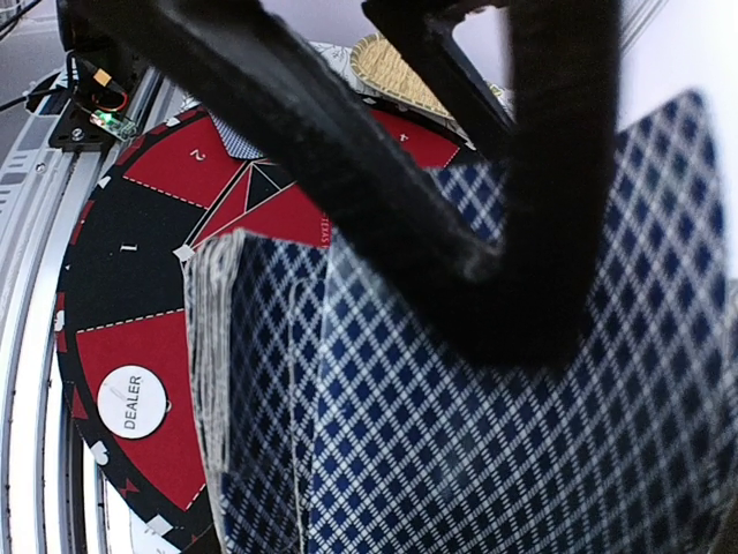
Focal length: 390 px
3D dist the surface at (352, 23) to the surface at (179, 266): 17.1 inches.
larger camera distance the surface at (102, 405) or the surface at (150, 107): The surface at (150, 107).
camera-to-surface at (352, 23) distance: 19.2 inches.
